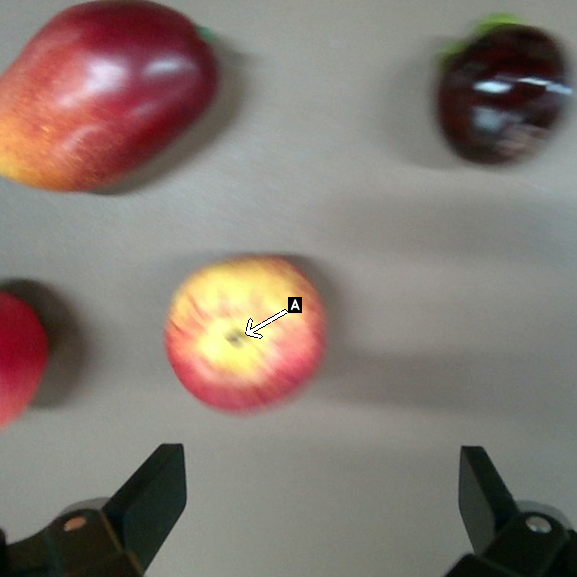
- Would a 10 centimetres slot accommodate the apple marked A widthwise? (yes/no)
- yes
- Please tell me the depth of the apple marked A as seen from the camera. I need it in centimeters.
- 20.1 centimetres
